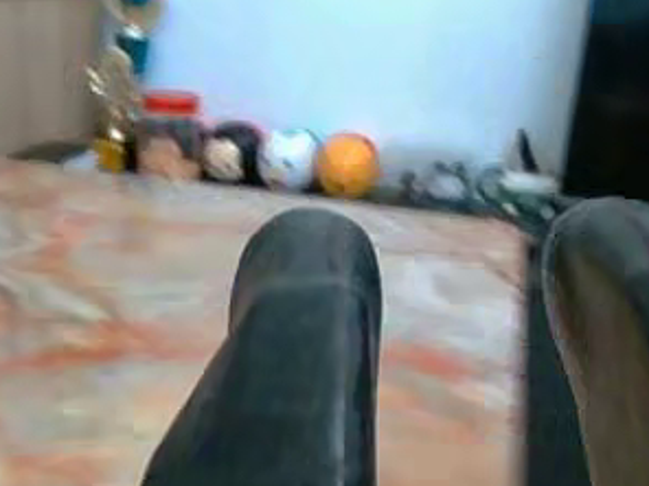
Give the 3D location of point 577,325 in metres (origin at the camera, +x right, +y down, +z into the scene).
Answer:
(0.027, 0.009, 0.092)

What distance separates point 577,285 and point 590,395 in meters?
0.011

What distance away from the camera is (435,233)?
83.4 centimetres

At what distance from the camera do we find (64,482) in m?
0.395

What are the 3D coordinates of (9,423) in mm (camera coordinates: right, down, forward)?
(-159, 92, 441)

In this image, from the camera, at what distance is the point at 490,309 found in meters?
0.648

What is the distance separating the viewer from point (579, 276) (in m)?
0.090

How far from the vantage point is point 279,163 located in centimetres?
153.7

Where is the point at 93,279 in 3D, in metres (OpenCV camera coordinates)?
(-0.171, 0.028, 0.649)

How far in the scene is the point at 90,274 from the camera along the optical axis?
65.4cm

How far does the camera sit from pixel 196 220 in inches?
32.55

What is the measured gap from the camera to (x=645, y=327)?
0.072 meters

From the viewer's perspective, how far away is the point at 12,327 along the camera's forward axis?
554 mm
